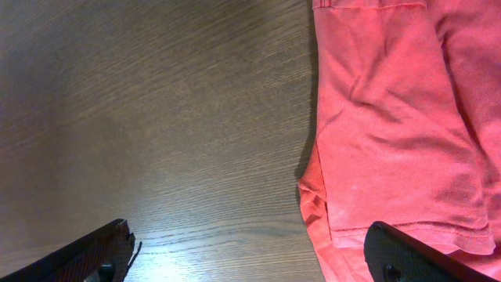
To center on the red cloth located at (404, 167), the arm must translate right.
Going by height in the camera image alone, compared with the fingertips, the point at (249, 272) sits lower.
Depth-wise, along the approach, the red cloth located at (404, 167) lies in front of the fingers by 9cm.
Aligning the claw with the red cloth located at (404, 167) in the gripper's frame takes 12cm right and 3cm down.
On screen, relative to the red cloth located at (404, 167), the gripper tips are lower.
